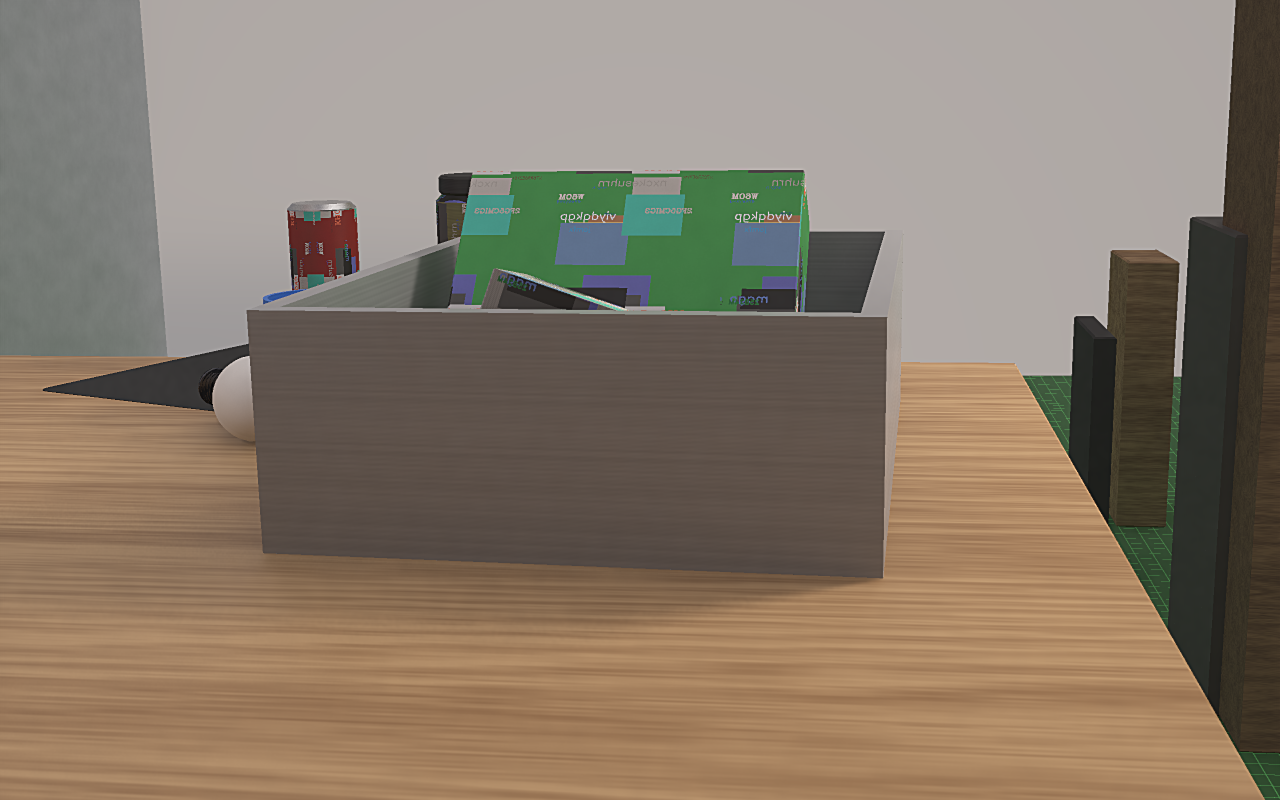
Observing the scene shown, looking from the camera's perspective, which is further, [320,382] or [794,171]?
[794,171]

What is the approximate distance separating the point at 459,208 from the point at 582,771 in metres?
0.764

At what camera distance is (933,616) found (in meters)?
0.660

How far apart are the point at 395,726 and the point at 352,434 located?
21.7cm

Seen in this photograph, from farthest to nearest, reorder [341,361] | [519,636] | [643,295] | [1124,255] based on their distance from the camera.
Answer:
[1124,255]
[643,295]
[341,361]
[519,636]

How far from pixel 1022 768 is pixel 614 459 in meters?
0.266

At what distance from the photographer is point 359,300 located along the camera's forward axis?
854mm

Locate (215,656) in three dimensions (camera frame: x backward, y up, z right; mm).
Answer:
(-628, -103, -171)

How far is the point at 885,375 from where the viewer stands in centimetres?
69.2

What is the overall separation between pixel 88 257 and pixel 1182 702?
5286 millimetres

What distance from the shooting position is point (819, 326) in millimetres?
692

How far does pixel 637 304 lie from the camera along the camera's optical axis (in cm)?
90.6

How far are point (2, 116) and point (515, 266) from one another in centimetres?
442.3

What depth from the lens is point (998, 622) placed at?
2.139ft

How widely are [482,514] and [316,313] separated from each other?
4.83 inches

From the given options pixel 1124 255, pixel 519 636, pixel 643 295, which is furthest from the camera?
pixel 1124 255

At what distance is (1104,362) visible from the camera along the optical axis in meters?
3.138

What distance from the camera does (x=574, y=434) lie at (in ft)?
2.372

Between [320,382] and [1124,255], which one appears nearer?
[320,382]

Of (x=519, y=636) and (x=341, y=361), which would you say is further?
(x=341, y=361)

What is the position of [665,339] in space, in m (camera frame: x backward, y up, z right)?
(-0.706, 0.027, 0.012)

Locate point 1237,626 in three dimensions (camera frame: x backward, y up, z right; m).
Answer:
(-2.461, -0.357, 0.941)

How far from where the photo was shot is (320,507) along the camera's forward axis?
0.754 m
